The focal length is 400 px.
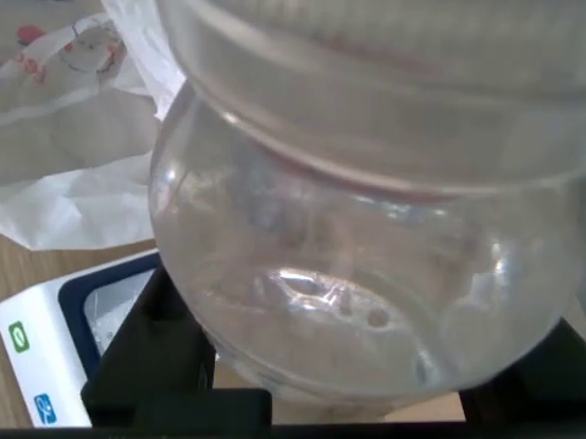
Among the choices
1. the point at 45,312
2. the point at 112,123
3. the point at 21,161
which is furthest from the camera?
the point at 112,123

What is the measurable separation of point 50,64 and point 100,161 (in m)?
0.09

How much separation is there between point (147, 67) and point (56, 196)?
0.21m

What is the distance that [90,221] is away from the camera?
0.789ft

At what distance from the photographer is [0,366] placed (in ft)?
0.81

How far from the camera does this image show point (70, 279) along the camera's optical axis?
0.795 feet

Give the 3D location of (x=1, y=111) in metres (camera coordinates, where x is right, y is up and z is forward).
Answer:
(-0.213, 0.079, 0.287)

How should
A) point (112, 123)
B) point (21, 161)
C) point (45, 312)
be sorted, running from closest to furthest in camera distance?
point (45, 312) < point (21, 161) < point (112, 123)

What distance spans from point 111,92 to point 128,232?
0.19m

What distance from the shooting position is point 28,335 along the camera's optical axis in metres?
0.24

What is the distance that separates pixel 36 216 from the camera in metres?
0.22

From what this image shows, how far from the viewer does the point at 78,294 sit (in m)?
0.24

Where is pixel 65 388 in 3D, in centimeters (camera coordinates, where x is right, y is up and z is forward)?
(-13.2, -9.8, 22.8)

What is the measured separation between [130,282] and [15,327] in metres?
0.07

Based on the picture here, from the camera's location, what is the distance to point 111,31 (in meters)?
0.38

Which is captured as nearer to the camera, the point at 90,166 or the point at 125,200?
the point at 125,200

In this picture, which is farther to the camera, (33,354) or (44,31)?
(44,31)

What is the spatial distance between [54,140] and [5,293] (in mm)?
127

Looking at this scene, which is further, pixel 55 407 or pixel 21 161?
pixel 21 161

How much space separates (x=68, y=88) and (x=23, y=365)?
0.23m

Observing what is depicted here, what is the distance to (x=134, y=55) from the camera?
0.39m

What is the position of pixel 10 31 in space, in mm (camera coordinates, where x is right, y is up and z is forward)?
(-234, 156, 324)

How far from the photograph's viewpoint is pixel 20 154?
0.959ft
